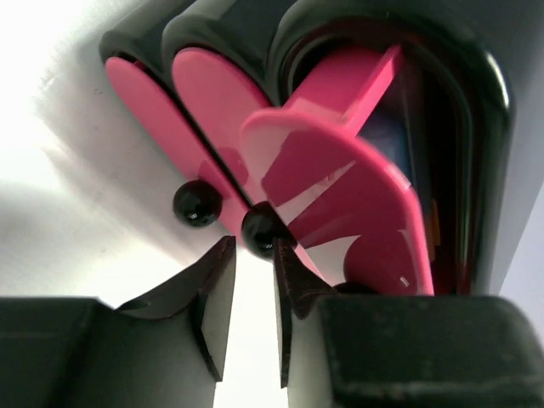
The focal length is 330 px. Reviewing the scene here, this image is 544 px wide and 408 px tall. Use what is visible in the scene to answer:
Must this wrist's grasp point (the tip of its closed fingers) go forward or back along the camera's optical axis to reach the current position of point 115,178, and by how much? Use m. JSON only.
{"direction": "forward", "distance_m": 0.051}

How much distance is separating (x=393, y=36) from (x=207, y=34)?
0.195 feet

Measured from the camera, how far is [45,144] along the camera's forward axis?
170 millimetres

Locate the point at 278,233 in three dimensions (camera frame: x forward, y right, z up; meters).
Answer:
(0.151, 0.006, -0.012)

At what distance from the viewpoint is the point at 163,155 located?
220mm

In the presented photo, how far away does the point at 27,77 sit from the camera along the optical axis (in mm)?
158

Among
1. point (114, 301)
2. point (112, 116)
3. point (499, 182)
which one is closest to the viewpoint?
point (499, 182)

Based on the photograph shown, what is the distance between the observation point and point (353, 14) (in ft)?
0.234

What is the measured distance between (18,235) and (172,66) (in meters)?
0.124

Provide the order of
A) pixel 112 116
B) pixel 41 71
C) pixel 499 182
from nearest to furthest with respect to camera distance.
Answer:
pixel 499 182, pixel 41 71, pixel 112 116

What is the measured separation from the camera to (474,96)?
0.234 ft

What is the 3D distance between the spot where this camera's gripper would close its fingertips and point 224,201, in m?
0.063

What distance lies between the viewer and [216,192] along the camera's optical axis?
0.197m

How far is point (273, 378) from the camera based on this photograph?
1.313 feet

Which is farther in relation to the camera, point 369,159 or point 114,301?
point 114,301

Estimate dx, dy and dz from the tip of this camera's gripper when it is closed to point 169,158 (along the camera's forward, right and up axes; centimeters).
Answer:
(5.5, -5.4, 4.7)

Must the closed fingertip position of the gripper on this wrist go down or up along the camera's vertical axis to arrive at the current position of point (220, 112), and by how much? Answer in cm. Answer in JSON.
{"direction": "up", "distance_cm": 5.3}

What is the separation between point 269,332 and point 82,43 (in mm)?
314

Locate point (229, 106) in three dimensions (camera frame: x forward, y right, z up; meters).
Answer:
(0.122, -0.013, 0.037)

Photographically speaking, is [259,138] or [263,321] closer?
[259,138]

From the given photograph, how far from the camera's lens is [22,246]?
174 millimetres

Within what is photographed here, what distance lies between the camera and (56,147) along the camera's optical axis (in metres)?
0.174

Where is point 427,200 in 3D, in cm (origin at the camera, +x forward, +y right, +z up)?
(10.3, 5.0, 0.2)

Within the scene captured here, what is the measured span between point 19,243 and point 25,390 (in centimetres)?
17.8

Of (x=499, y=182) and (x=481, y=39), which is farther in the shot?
(x=499, y=182)

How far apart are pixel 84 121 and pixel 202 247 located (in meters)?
0.126

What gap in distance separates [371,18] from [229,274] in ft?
0.326
